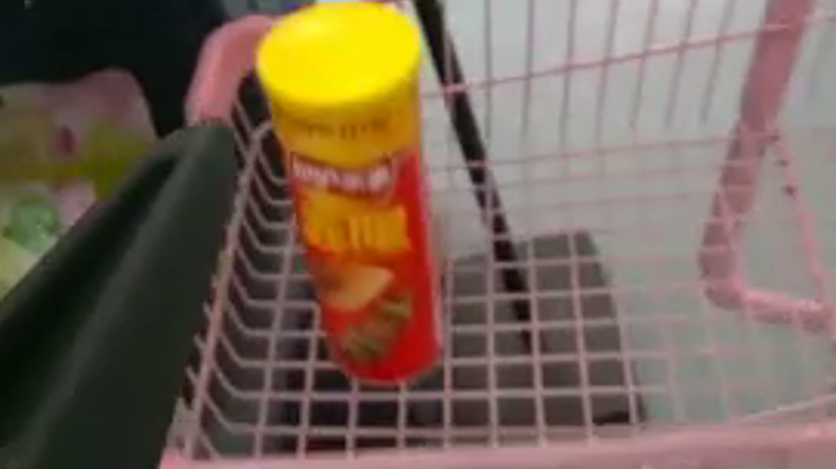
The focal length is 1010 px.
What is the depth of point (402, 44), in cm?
43.1
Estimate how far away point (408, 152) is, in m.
0.448
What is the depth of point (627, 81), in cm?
158.1
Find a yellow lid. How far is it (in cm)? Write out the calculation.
Position in the image: (340, 50)
Edge pixels: (257, 64), (419, 50)
Size in pixels = sqrt((419 - 257)**2 + (64 - 50)**2) = 163 px
Actual size ~ 6.8 cm
Depth = focal length * actual size / size in pixels = 1010 * 6.8 / 163 = 42.1 cm
